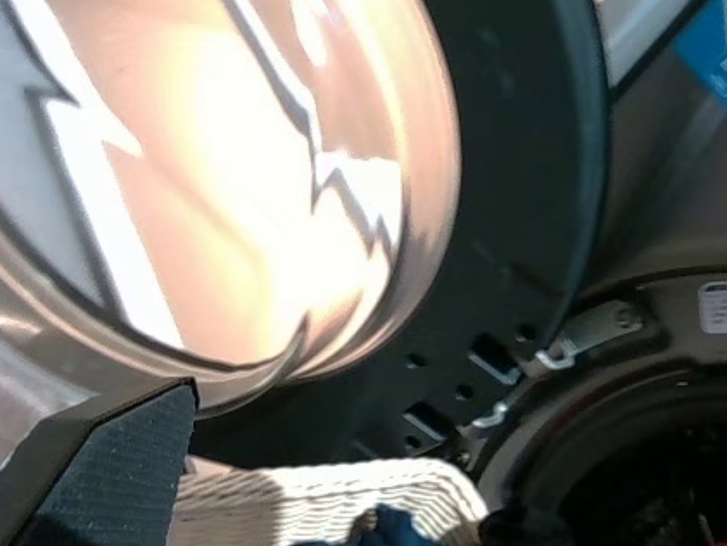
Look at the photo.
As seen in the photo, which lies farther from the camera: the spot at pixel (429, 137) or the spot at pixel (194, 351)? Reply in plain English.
The spot at pixel (194, 351), it's more distant.

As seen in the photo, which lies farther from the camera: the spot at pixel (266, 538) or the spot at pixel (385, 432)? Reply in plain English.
The spot at pixel (385, 432), it's more distant.

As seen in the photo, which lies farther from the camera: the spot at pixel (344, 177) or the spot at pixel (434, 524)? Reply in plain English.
The spot at pixel (434, 524), it's more distant.

